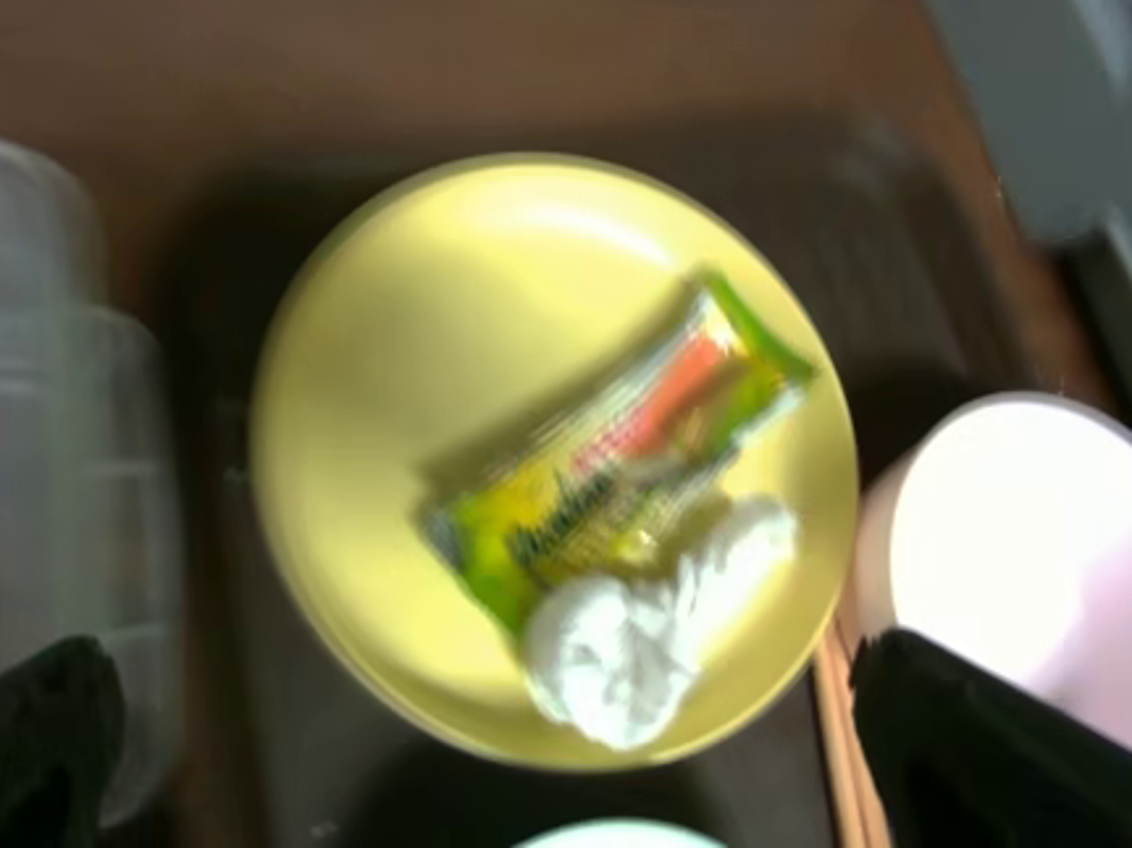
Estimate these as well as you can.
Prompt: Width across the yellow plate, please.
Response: Roughly 0.185 metres

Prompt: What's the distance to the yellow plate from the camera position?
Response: Roughly 0.283 metres

